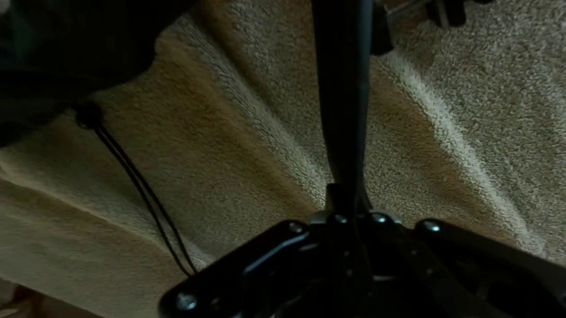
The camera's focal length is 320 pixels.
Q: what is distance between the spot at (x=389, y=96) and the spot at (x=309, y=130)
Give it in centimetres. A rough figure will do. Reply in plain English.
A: A string stretched from the spot at (x=389, y=96) to the spot at (x=309, y=130) would measure 7 centimetres.
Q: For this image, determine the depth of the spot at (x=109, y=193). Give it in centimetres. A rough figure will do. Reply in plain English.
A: Seen from the camera, the spot at (x=109, y=193) lies at a depth of 29 centimetres.
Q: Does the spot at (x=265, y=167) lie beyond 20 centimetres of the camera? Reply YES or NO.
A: YES
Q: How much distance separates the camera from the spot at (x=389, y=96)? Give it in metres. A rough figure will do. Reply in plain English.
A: From the lens, the spot at (x=389, y=96) is about 0.27 metres away.
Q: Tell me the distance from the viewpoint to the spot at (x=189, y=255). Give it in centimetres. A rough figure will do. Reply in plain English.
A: Along the camera's viewing axis, the spot at (x=189, y=255) is 33 centimetres out.
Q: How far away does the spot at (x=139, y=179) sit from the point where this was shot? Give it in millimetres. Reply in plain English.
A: The camera is separated from the spot at (x=139, y=179) by 291 millimetres.
